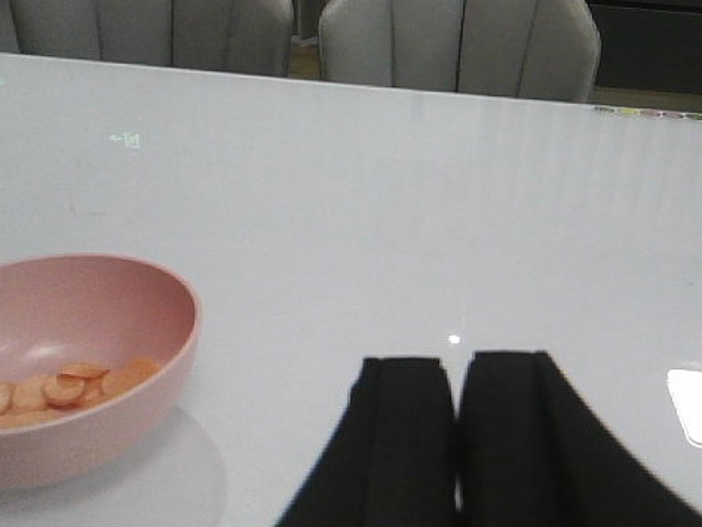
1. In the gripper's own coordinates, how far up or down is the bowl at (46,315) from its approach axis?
112 mm down.
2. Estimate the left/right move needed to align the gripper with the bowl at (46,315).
206 mm to the left.
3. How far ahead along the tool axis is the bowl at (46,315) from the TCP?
Approx. 235 mm.
